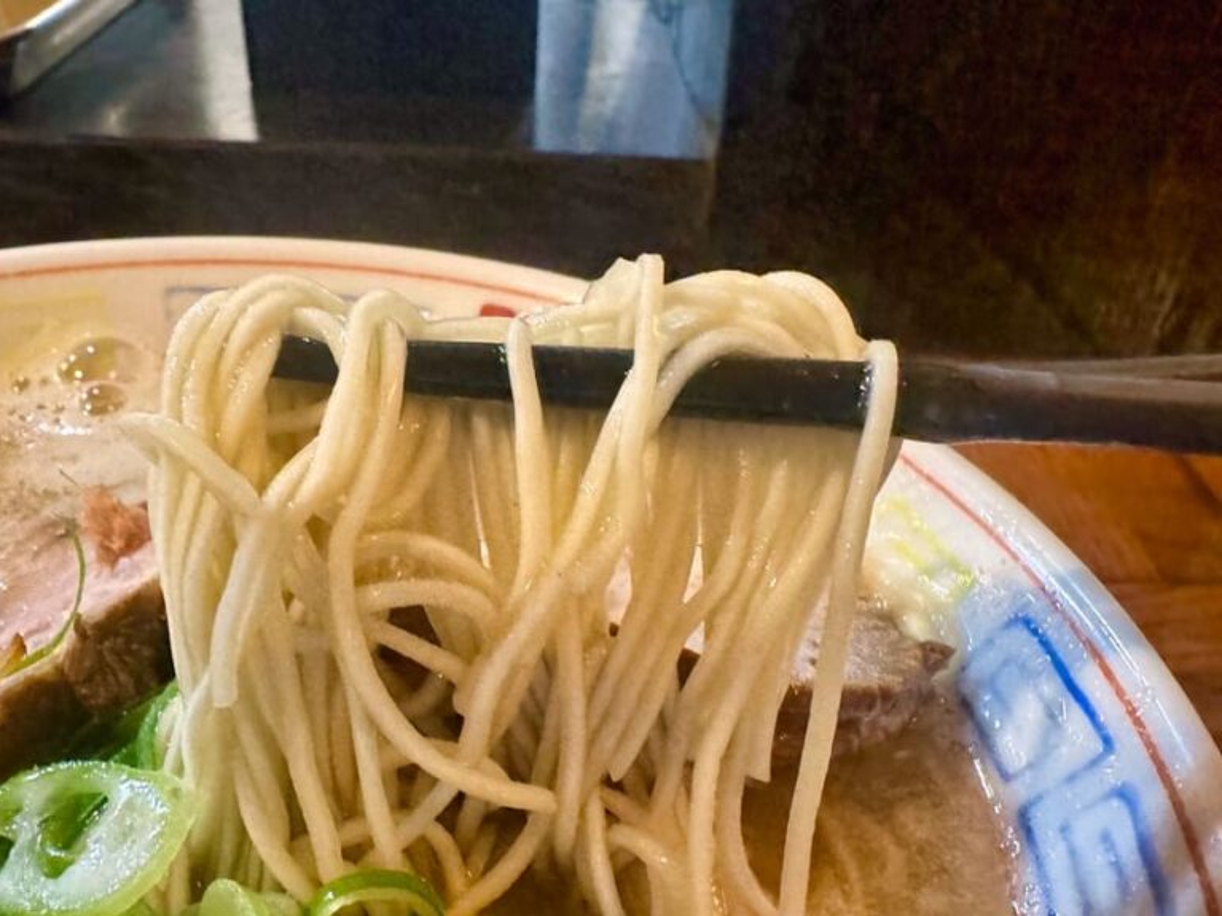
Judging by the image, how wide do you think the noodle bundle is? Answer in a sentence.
The noodle bundle has a width of 7.2 centimetres.

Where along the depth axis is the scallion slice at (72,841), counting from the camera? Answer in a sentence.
The z-distance from the camera to the scallion slice at (72,841) is 19.0 centimetres.

